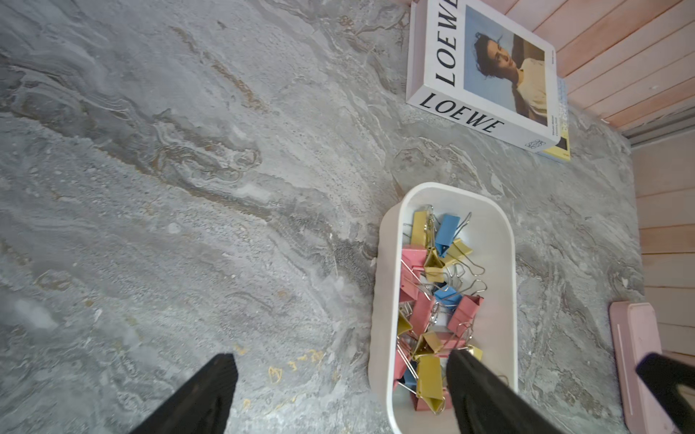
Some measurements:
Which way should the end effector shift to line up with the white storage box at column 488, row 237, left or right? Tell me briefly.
The answer is right.
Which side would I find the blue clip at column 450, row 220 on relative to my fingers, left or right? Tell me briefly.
Right, as far as I can tell.
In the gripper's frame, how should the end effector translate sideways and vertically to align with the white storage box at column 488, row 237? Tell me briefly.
Move the gripper 0.185 m right and 0.066 m down.
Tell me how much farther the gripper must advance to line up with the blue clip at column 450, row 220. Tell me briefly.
Looks like 0.217 m.
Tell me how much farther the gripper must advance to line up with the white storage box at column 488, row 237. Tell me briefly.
0.201 m in the pointing direction.
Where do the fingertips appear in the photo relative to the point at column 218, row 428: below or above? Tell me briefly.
The fingertips appear above the point at column 218, row 428 in the photo.
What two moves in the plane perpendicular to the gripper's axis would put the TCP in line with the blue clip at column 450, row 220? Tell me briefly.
You'd move 0.139 m right and 0.052 m down.
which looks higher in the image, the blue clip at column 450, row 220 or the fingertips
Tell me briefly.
The blue clip at column 450, row 220 is higher in the image.
